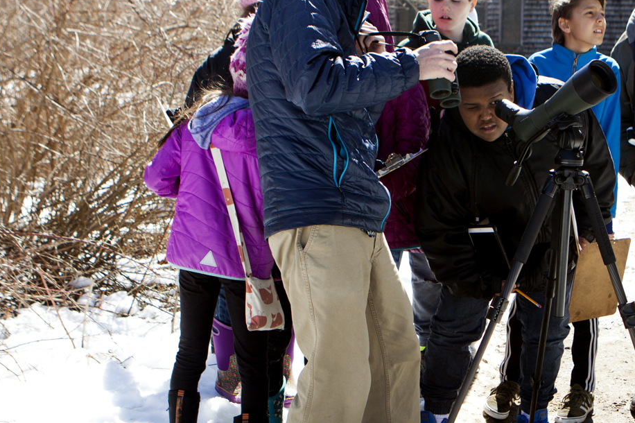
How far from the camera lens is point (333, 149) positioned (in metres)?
2.32

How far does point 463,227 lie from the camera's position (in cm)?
292

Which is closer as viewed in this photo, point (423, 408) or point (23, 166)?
point (423, 408)

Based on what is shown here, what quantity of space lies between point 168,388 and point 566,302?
1851 millimetres

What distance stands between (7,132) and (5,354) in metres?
1.46

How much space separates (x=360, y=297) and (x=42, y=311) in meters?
2.91

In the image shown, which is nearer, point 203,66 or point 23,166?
point 203,66

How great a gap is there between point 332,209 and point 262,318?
53 centimetres

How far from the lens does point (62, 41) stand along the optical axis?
15.7 ft

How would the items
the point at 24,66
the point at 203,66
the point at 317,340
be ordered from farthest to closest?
1. the point at 24,66
2. the point at 203,66
3. the point at 317,340

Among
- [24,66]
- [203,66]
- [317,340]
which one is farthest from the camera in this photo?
[24,66]

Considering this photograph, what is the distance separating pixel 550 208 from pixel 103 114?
317 cm

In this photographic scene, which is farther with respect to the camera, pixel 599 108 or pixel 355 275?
pixel 599 108

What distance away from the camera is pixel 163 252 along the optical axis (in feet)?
18.0

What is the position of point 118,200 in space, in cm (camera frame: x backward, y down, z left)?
(-524, -7, 123)

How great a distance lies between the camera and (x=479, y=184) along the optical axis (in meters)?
2.92

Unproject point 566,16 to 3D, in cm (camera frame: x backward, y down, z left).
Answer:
(-337, -88, -112)

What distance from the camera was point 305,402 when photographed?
94.9 inches

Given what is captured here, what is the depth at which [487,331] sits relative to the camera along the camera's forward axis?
2459mm

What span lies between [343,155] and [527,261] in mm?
940

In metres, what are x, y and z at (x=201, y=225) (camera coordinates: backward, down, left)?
(-2.82, 0.05, 0.39)

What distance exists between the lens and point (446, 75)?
7.14 feet

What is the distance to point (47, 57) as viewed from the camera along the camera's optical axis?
189 inches
